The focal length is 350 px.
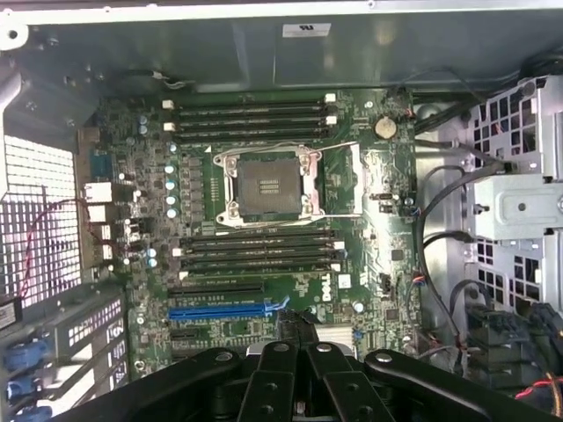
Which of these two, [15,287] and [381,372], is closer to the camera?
[381,372]

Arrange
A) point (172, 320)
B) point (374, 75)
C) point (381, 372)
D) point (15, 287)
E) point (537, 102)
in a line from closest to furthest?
1. point (381, 372)
2. point (15, 287)
3. point (537, 102)
4. point (374, 75)
5. point (172, 320)

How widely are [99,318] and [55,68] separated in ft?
0.617

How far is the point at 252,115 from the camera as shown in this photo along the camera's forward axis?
0.325 m

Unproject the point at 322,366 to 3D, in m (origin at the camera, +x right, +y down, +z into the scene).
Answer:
(0.012, 0.042, 0.095)

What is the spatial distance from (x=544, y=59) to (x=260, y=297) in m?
0.310

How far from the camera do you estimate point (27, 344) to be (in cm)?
21.4

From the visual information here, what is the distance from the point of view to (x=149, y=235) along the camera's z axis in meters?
0.327

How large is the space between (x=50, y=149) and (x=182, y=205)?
0.113 m

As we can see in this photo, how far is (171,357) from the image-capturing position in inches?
13.03

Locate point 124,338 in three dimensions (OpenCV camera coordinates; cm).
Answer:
(-14.8, 11.8, 32.6)

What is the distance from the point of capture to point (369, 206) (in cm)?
33.5

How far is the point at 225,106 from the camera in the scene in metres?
0.324

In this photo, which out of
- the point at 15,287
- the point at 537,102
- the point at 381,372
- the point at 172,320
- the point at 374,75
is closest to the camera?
the point at 381,372

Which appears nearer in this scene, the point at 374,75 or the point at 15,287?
the point at 15,287

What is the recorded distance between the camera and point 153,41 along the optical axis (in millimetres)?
232

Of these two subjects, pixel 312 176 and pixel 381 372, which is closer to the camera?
pixel 381 372

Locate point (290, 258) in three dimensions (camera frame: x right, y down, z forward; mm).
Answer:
(9, 41, 328)

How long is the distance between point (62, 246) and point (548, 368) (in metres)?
0.383

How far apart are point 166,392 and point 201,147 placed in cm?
27.0

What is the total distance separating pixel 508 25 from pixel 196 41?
0.648ft

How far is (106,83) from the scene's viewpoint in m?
0.282

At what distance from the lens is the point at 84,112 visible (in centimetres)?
26.6
